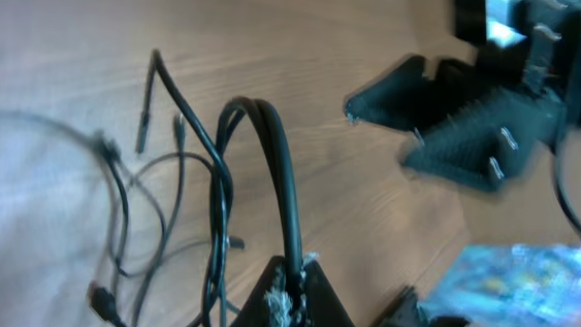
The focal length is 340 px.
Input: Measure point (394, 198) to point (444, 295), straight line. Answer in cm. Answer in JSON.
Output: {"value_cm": 60.1}
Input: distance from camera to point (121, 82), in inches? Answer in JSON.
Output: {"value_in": 14.6}
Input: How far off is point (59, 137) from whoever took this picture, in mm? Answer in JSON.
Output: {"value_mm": 322}
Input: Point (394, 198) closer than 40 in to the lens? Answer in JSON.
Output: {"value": true}
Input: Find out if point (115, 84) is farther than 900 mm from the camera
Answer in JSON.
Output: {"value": false}
